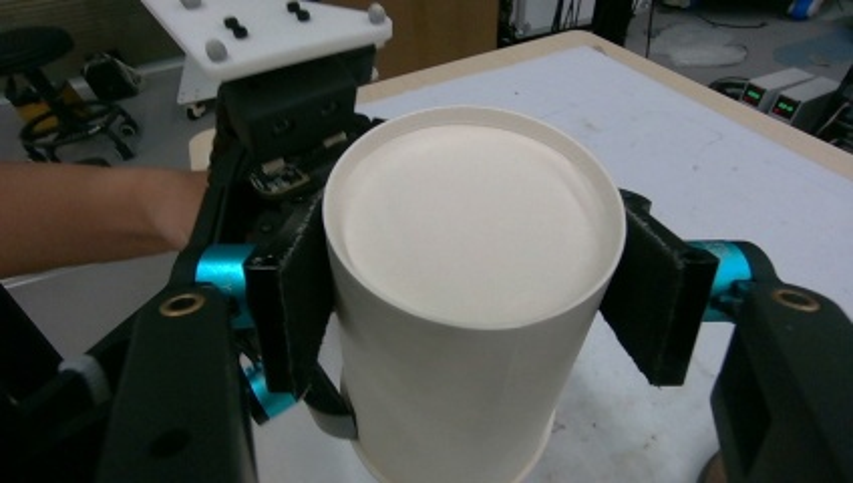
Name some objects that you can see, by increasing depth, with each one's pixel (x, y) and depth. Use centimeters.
1. black stool: [23, 51]; 133.9 cm
2. grey power supply: [801, 105]; 136.9 cm
3. grey power supply: [761, 93]; 145.8 cm
4. wooden cabinet: [427, 33]; 175.2 cm

